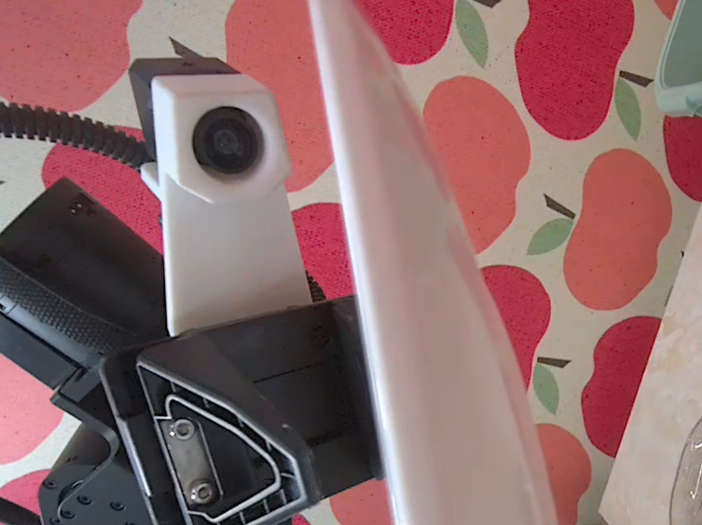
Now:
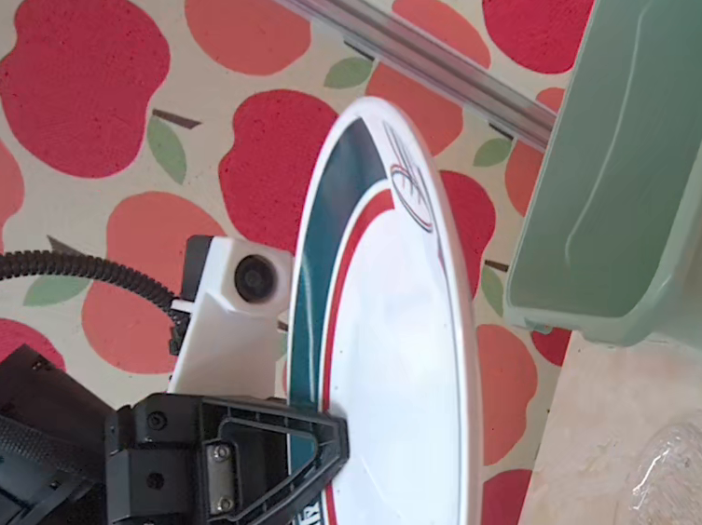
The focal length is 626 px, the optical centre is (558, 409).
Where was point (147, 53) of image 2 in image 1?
out of view
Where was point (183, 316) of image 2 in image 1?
moved
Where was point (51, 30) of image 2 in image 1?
out of view
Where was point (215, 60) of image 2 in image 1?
out of view
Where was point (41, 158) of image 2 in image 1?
out of view
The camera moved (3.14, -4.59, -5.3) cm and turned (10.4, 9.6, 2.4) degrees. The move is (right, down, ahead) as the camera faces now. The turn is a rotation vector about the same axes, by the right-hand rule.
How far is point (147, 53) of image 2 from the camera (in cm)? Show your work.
In image 1: out of view, so can't triangulate
Depth by eye: about 67.4 cm
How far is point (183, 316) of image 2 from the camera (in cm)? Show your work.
In image 1: it moved, so can't triangulate
Depth by eye: about 30.0 cm
